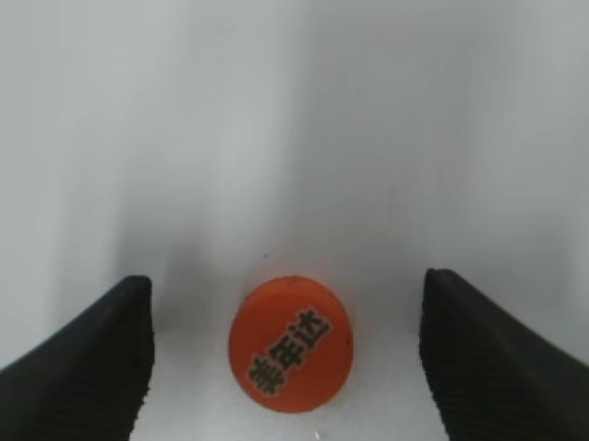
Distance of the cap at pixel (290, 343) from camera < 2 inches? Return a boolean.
False
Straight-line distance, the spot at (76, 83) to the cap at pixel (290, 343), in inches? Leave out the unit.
3
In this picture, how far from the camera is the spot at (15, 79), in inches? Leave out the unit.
5
